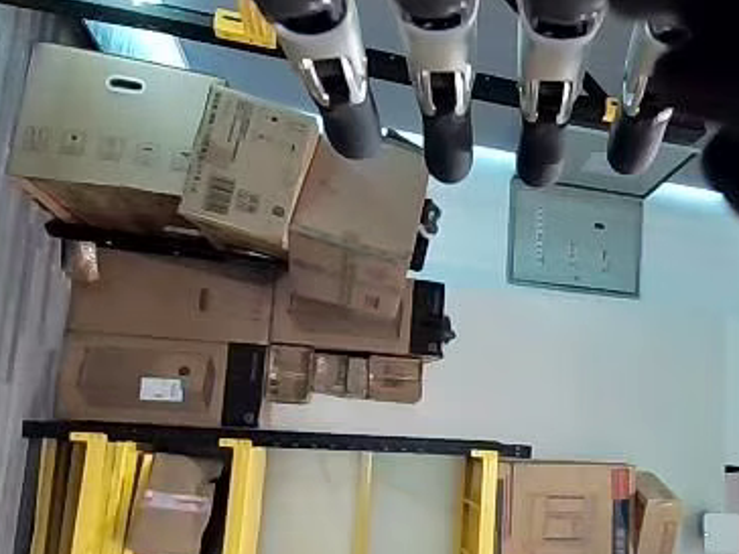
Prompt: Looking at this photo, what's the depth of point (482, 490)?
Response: 190 centimeters.

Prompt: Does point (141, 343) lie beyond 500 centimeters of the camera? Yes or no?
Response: No.

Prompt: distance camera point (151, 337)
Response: 203 centimeters.

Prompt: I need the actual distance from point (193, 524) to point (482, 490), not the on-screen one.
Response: 84 centimeters.

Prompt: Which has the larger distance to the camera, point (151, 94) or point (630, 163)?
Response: Point (151, 94).

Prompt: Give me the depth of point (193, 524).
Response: 180 centimeters.

